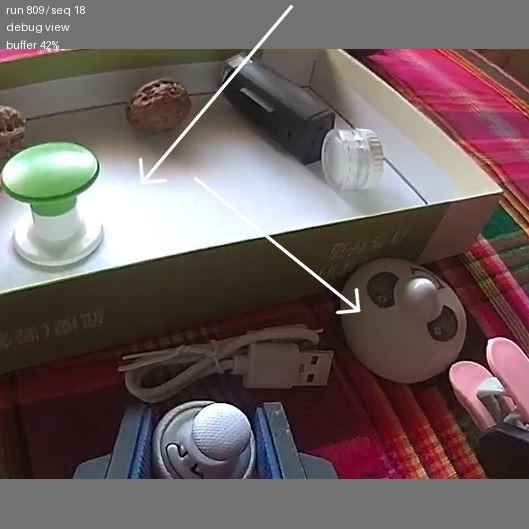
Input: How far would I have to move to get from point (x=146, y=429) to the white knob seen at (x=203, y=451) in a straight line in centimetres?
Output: roughly 1.5 cm
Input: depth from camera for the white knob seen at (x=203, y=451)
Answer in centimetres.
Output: roughly 9.7 cm
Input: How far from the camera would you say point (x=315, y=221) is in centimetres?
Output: roughly 20.0 cm
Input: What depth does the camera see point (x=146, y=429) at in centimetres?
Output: roughly 10.3 cm
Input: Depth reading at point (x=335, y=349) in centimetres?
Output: roughly 16.0 cm
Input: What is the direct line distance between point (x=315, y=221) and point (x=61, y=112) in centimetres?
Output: roughly 13.6 cm
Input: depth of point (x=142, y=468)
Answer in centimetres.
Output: roughly 9.2 cm
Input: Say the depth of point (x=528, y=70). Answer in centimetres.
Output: roughly 72.9 cm
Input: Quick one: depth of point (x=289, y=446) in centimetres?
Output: roughly 9.8 cm
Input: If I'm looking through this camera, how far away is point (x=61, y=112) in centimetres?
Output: roughly 22.3 cm
